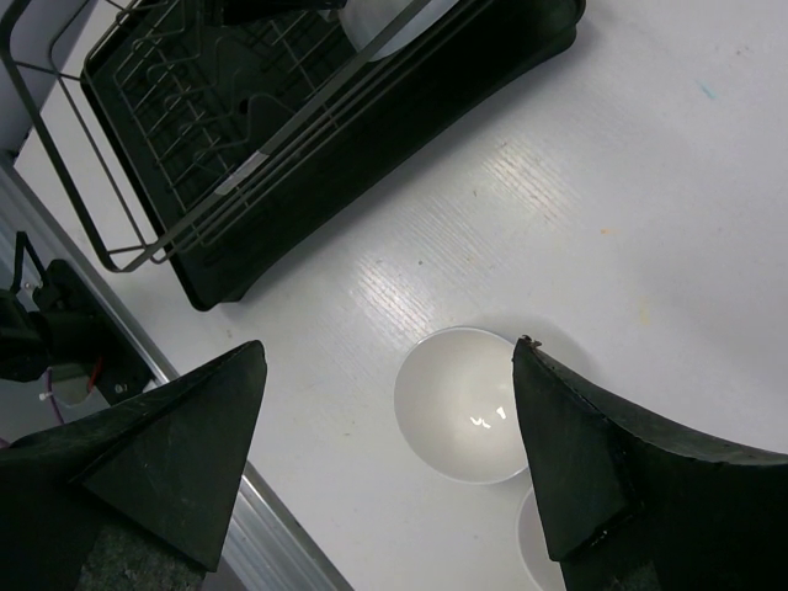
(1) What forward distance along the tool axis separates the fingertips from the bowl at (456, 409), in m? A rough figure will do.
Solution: 0.11
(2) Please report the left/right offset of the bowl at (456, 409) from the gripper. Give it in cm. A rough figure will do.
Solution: right: 5
